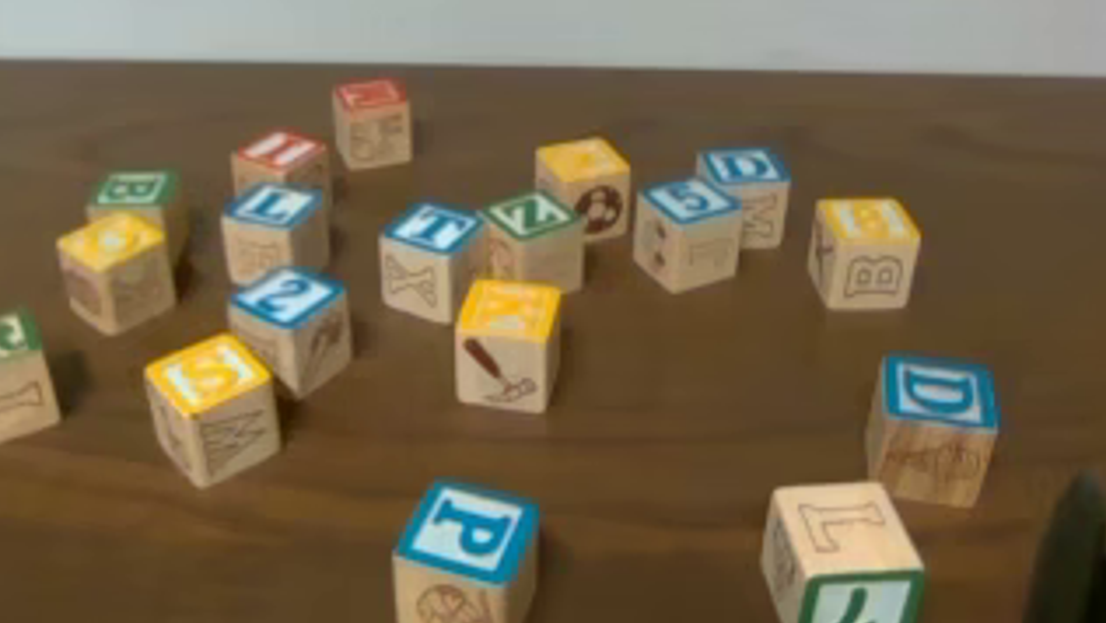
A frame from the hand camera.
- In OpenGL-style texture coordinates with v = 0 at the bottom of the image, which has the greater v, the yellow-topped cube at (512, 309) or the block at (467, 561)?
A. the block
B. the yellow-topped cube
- B
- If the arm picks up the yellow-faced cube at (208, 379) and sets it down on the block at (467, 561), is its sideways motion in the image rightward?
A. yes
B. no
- A
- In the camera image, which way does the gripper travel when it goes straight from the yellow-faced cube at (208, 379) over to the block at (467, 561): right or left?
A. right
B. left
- A
